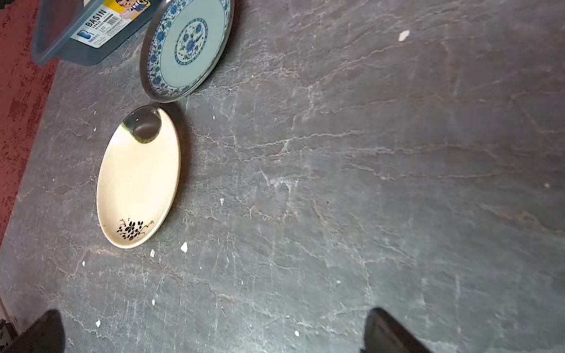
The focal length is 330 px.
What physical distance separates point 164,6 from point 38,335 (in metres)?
0.39

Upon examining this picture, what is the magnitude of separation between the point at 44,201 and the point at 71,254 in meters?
0.15

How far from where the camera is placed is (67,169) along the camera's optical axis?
47.0cm

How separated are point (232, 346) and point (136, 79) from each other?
0.33m

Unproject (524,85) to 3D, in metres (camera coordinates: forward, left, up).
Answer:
(0.202, -0.123, 0.047)

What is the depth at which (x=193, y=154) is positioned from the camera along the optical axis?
12.73 inches

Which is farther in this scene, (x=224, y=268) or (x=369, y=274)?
(x=224, y=268)

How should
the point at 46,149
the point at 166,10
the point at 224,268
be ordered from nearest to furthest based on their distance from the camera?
the point at 224,268
the point at 166,10
the point at 46,149

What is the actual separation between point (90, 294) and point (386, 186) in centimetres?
35.6

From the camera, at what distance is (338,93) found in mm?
254

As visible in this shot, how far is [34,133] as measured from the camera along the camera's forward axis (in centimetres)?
61.6

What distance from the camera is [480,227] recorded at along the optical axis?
0.20 metres

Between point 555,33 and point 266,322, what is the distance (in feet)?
0.76

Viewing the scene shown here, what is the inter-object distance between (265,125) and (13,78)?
0.62 metres

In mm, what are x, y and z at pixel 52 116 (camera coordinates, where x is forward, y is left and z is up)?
(543, 441, 107)

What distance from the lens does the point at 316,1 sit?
27.8cm

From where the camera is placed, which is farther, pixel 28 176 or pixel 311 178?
pixel 28 176

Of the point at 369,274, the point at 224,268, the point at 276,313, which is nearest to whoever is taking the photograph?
the point at 369,274

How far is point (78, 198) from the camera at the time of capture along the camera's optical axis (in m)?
0.43

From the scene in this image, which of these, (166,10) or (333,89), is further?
(166,10)

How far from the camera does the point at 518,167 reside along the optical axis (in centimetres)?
19.8

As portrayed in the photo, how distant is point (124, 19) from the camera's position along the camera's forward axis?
0.39 metres

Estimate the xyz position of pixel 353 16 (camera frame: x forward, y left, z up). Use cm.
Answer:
(25.8, -5.2, 11.5)
